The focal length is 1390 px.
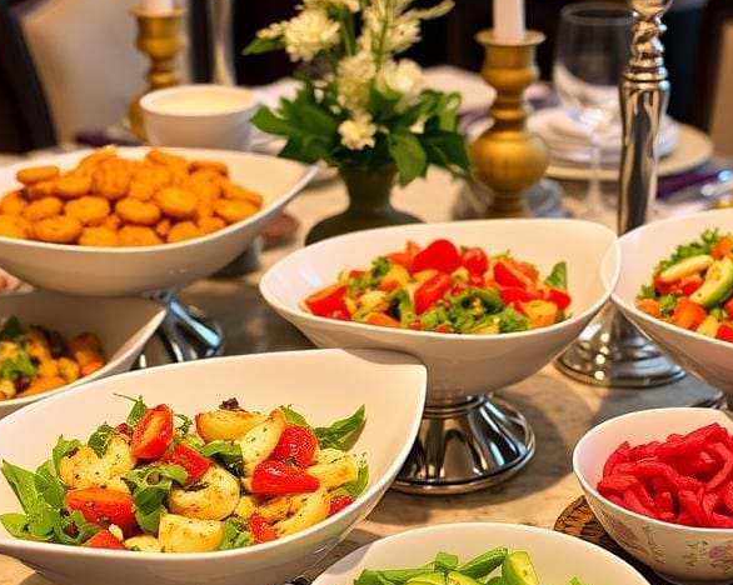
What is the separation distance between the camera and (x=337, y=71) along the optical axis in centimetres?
140

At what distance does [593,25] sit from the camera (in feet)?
5.48

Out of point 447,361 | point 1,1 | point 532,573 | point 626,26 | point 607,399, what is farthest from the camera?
point 1,1

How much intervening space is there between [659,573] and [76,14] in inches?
75.0

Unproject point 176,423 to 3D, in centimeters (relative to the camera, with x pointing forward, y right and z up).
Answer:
(106, -14, -10)

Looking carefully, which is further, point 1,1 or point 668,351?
point 1,1

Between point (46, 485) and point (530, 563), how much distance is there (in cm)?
33

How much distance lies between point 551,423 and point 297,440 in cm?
37

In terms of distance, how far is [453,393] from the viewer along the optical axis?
1151 mm

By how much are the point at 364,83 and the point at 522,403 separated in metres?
0.35

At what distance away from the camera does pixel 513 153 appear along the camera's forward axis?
59.3 inches

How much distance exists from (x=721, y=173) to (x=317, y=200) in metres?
0.54

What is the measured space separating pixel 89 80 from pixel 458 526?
1.88m

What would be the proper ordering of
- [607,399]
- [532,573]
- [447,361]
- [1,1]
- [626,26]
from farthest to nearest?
[1,1] → [626,26] → [607,399] → [447,361] → [532,573]

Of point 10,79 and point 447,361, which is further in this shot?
point 10,79

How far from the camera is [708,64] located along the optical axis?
2.50 metres

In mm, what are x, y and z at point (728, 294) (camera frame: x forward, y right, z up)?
(1197, 314, -2)

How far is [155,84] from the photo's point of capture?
67.3 inches

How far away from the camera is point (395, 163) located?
1423mm

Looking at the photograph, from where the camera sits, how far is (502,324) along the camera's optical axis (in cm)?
113

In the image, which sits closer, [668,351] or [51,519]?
[51,519]

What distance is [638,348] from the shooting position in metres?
1.39

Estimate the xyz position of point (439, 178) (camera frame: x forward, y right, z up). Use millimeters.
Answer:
(1949, 102, 160)
